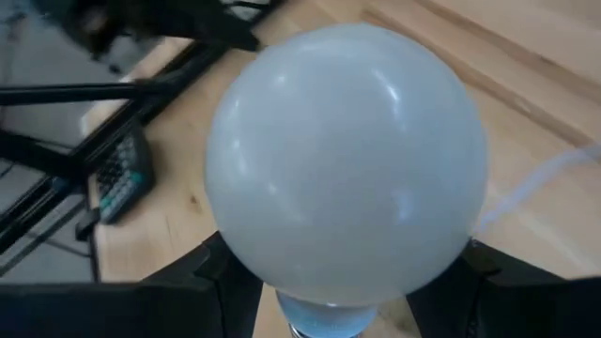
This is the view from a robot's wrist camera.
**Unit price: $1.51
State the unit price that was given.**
$1.51

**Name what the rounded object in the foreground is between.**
The black gripper's fingers

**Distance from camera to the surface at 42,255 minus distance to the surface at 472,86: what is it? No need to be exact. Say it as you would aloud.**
Twenty-two centimetres.

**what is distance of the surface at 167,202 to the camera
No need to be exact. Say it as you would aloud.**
Forty-four centimetres.

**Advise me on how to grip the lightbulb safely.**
Hold it gently but securely, without squeezing hard, because it could break.

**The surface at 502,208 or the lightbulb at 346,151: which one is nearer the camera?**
The lightbulb at 346,151.

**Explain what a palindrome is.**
A palindrome is a word or phrase that reads the same forwards and backwards, such as "level".

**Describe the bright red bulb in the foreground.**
The bulb in the foreground is white, not red, with a smooth, rounded, shiny surface.

